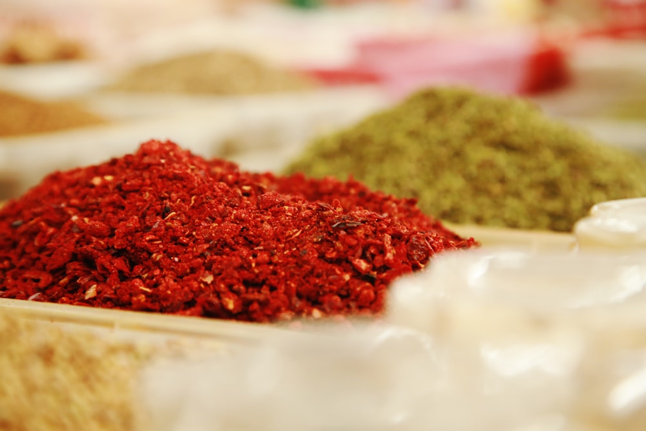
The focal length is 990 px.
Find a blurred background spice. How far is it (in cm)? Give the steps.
Pixel: (210, 75)
Edge pixels: (108, 86), (313, 81)
Size in the image = √((313 − 108)² + (86 − 81)²) = 205 px
Physical size ≈ 30.0 cm
Depth = focal length × physical size ÷ size in the image = 990 × 30.0 ÷ 205 = 144.9 cm
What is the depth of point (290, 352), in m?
0.705
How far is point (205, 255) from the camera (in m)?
0.764
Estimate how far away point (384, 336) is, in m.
0.702
